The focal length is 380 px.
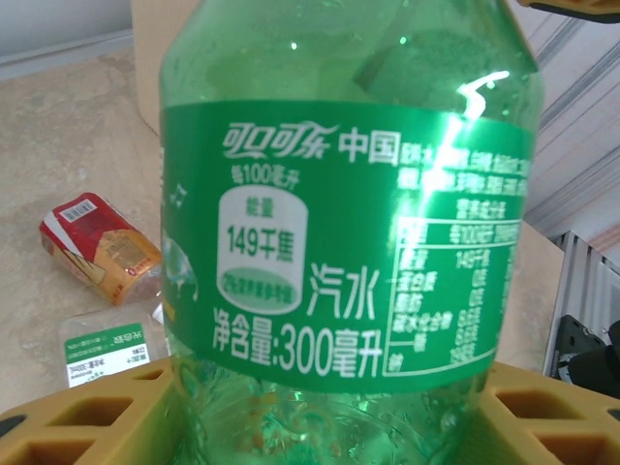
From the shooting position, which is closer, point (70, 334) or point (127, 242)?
point (70, 334)

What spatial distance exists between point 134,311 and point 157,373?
242mm

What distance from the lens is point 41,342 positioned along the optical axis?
29.7cm

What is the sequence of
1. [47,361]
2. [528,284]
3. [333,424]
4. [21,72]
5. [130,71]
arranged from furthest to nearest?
[528,284], [130,71], [21,72], [47,361], [333,424]

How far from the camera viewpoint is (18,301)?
0.307 m

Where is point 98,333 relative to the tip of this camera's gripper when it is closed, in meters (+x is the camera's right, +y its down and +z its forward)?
(-0.154, 0.042, 0.183)

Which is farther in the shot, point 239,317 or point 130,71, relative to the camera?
point 130,71

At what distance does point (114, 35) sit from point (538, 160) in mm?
722

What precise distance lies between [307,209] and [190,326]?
2.8 cm

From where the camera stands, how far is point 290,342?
52mm

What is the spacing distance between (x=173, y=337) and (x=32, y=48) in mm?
641

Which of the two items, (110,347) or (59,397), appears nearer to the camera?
(59,397)

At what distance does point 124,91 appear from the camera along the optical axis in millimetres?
481

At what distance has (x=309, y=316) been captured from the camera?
0.166 feet

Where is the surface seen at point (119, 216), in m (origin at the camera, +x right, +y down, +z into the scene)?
(-0.161, -0.012, 0.324)

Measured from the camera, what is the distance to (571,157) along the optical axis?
624 mm

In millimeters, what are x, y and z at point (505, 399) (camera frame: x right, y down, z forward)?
(37, 31, 69)

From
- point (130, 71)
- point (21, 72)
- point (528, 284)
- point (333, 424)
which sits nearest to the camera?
point (333, 424)

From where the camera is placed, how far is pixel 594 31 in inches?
20.77

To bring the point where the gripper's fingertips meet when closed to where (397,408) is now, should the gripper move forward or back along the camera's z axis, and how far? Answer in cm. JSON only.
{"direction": "back", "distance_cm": 4.0}

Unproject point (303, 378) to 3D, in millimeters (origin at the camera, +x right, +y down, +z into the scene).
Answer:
(0, 20, 52)

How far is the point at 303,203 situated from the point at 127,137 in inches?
18.03

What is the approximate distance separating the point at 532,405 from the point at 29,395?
33.4 cm

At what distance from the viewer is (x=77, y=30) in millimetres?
545

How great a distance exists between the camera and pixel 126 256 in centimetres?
30.2

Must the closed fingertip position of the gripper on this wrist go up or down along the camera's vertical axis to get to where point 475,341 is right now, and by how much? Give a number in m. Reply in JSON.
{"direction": "up", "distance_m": 0.017}

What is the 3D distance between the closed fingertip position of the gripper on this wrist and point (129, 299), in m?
0.255
